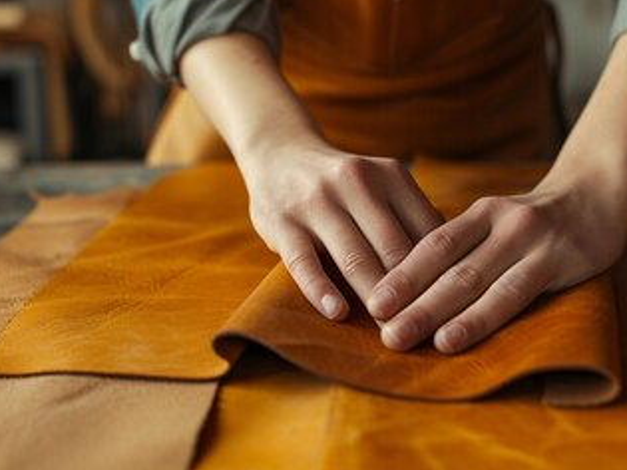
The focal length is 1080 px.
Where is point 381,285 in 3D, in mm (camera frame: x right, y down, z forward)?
(55, 41, 871)

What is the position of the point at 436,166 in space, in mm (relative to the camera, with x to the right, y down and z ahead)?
(164, -91, 1432)

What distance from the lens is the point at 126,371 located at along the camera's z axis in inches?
32.1

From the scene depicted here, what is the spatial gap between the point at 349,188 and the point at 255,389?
229 mm

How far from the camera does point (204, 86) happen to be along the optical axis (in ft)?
4.02

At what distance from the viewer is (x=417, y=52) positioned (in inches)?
60.1

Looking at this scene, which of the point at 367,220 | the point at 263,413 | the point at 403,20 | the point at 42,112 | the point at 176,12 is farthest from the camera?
the point at 42,112

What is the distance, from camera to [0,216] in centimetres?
139

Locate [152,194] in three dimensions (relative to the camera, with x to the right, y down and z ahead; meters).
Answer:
(-0.19, -0.05, 1.31)

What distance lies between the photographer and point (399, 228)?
0.94 metres

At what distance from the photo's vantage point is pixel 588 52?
508cm

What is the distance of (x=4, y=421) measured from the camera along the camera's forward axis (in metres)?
0.76

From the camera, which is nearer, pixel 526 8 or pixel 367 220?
pixel 367 220

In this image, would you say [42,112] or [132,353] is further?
[42,112]

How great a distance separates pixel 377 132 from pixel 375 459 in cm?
94

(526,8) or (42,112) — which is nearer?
(526,8)

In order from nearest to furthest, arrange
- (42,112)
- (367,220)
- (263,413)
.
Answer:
(263,413), (367,220), (42,112)

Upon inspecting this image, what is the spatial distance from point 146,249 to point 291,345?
0.34 meters

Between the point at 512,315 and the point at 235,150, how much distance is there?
379 millimetres

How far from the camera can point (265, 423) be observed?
754 mm

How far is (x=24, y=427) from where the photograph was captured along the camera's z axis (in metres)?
0.75

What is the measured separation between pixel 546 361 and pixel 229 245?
17.3 inches

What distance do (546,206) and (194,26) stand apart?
0.50 meters
